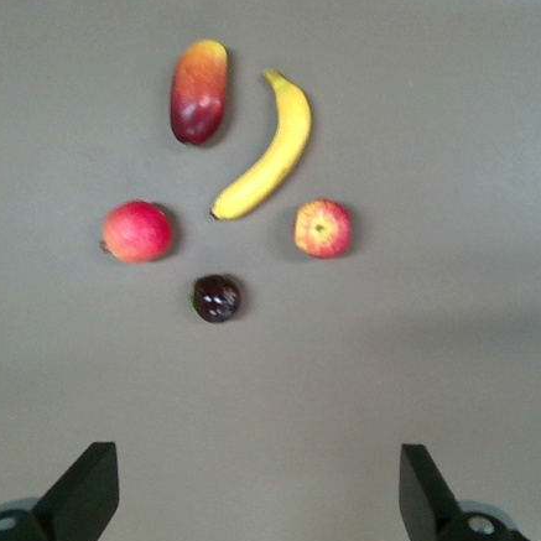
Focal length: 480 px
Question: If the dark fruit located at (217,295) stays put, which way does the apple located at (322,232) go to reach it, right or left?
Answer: Left

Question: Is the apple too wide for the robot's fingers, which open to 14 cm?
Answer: No

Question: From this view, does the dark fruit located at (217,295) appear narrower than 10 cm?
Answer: Yes

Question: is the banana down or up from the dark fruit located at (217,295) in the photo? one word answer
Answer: Up

